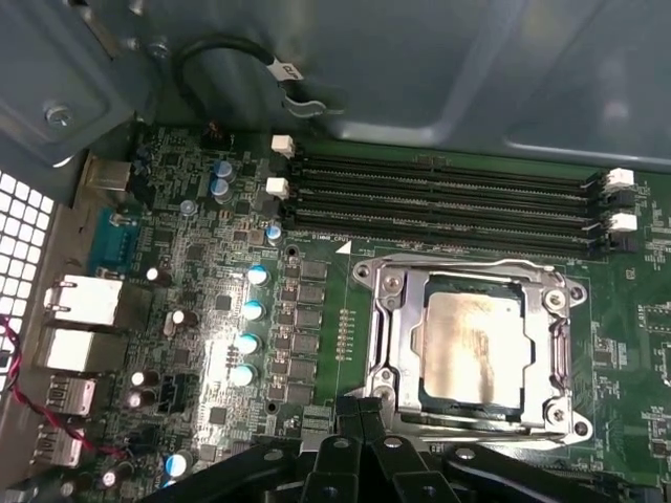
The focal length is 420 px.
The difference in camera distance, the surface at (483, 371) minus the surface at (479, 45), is 29 mm.
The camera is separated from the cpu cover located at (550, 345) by 170 mm.
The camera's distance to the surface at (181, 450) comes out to 165 mm.
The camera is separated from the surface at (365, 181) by 190 mm.
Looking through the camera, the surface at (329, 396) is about 171 mm away.
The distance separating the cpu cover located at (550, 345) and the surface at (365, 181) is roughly 105 mm.
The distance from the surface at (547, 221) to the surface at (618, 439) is 94 mm.
